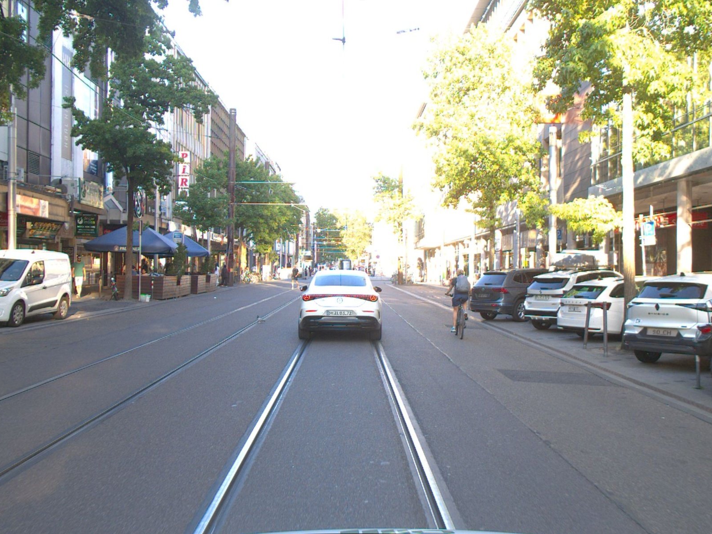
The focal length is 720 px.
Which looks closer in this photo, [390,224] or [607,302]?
[607,302]

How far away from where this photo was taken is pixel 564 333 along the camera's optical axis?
19.1 metres

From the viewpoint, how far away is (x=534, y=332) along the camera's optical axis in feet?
64.0

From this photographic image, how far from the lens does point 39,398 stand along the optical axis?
8.44m

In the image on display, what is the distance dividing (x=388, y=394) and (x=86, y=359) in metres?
5.96

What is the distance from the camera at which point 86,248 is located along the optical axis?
33.3m

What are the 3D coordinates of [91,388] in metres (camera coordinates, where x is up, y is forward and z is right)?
(-1.48, 9.20, -3.38)

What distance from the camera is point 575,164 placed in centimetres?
2997

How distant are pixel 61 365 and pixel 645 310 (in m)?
9.78

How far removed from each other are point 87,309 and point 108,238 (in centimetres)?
968

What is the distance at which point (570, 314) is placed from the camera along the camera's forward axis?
682 inches

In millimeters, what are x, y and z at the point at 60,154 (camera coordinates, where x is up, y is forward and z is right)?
(4920, 33107, -13586)

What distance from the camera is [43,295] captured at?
19141 millimetres

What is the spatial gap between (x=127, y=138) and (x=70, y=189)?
198 inches

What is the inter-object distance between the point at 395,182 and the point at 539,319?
54776 millimetres

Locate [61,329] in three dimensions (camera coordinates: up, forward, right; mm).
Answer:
(-1465, 17837, -7288)

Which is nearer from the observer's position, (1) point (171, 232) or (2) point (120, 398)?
(2) point (120, 398)

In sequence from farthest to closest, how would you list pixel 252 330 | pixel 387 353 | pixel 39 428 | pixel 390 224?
pixel 390 224 → pixel 252 330 → pixel 387 353 → pixel 39 428

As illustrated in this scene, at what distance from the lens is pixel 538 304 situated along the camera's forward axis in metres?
19.8

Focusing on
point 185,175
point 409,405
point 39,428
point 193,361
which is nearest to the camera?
point 39,428

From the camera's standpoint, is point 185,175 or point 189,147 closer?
point 185,175

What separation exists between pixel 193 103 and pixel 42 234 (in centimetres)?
847

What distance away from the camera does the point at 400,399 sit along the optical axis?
28.5 feet
